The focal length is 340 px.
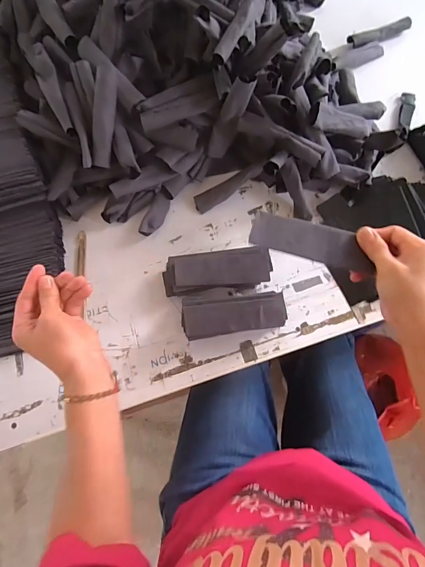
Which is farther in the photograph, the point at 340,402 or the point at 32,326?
the point at 340,402

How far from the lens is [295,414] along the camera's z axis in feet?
2.039

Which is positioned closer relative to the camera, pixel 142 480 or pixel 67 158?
pixel 67 158

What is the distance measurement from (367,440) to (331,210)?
0.395 metres

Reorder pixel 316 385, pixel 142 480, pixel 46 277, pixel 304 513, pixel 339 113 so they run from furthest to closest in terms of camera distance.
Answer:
pixel 142 480, pixel 316 385, pixel 339 113, pixel 46 277, pixel 304 513

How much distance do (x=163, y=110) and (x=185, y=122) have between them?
5.0 centimetres

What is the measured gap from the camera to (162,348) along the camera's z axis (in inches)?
21.46

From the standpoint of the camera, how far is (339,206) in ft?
1.979

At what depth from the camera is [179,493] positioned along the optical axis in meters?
0.522

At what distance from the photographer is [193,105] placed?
1.795ft

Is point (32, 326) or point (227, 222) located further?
point (227, 222)

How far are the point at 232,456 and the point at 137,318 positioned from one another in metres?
0.262

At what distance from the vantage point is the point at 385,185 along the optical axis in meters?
0.576

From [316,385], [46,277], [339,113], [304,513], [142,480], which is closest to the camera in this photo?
[304,513]

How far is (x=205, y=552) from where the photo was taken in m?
0.282

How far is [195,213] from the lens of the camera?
619 mm

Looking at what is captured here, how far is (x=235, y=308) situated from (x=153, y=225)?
214 mm

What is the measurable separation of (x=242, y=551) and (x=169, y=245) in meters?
0.445

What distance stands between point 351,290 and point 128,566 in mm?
460

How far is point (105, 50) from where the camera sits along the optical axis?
0.561 metres

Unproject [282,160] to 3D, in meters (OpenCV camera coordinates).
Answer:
(0.113, -0.199, 0.536)

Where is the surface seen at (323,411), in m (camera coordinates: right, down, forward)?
(0.191, 0.218, 0.582)

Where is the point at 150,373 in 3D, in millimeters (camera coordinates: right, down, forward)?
(-95, 138, 531)
